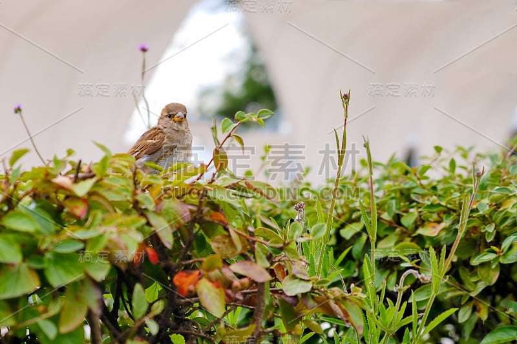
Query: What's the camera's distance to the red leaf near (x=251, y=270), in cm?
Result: 102.6cm.
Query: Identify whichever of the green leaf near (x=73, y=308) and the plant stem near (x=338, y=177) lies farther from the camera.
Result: The plant stem.
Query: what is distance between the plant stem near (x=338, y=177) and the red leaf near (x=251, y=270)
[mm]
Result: 198mm.
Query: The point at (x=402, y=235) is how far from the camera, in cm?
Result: 145.2cm.
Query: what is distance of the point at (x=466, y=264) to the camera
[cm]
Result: 142.4cm.
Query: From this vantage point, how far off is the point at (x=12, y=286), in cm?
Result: 94.7cm.
